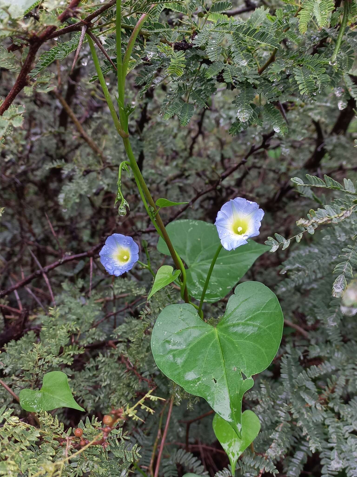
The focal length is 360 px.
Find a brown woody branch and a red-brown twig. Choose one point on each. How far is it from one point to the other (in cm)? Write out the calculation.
Brown woody branch: at (223, 177), depth ≈ 29.7 cm
Red-brown twig: at (43, 275), depth ≈ 29.6 cm
Difference across the image ≈ 16.7 cm
Depth difference = 29.7 − 29.6 = 0.1 cm
Total distance = √(difference across the image² + depth difference²) = √(16.7² + 0.1²) = 16.7 cm
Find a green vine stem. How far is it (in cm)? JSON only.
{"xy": [126, 141], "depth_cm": 18.9}
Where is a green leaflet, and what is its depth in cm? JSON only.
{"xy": [221, 347], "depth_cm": 20.4}
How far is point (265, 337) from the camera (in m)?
0.20
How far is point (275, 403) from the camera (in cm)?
25.3
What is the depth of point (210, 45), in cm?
20.9
